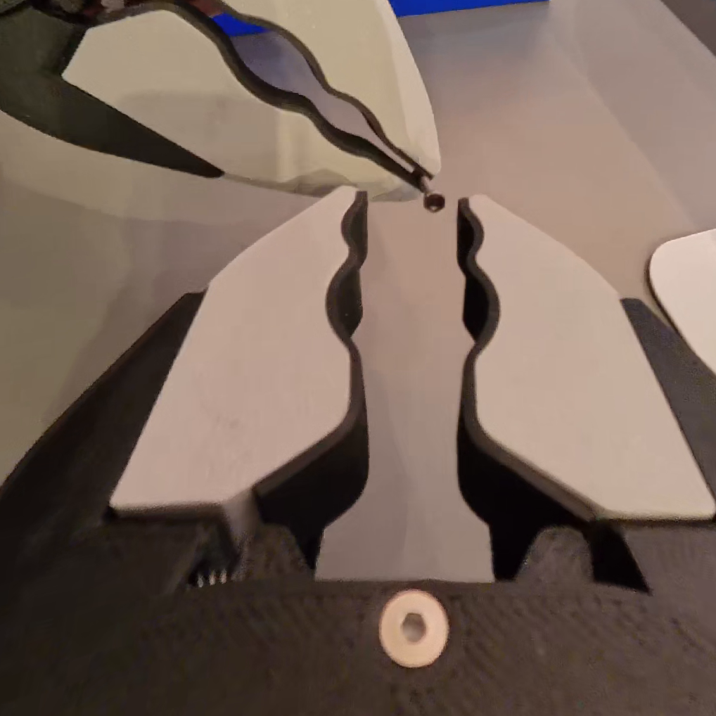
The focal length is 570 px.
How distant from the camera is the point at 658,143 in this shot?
1.040ft

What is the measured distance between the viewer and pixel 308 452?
74 mm

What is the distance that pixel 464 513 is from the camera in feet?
0.75

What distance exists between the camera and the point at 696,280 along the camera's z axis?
275mm

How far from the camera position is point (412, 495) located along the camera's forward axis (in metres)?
0.23

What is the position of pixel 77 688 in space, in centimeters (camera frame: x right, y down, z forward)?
(-2.2, 2.5, 5.6)

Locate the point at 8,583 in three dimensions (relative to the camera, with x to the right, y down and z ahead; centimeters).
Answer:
(-3.4, 2.1, 6.7)

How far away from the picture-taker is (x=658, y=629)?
0.179 ft

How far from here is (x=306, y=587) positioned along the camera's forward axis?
0.06m

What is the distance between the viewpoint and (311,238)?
10.7cm

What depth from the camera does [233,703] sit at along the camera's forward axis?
5.4 centimetres
